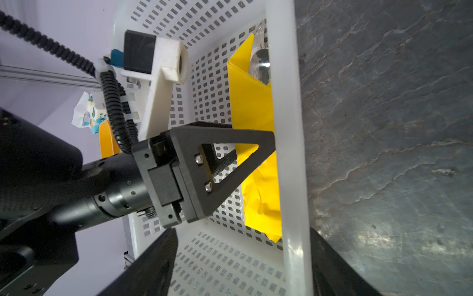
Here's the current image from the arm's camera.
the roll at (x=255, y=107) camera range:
0.168 m
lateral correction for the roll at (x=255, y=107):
right
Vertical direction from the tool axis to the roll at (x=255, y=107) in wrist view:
up
